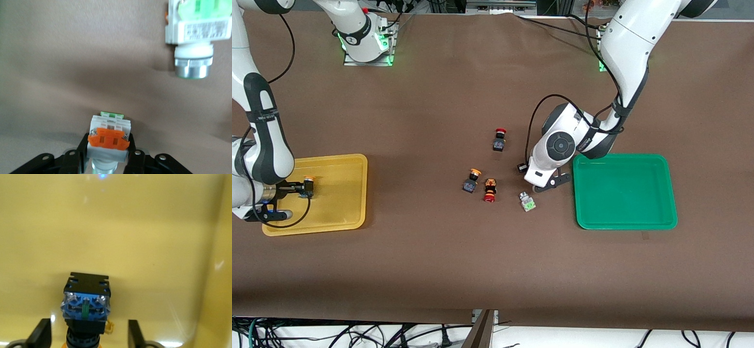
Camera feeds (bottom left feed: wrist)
(1) how far left or right do the fingers have to go to be in line with the yellow-capped button at column 86, row 307
Measure in cm.
Solution: left by 0.2
(2) What's the camera depth reading for the yellow-capped button at column 86, row 307 (cm)?
Solution: 14.7
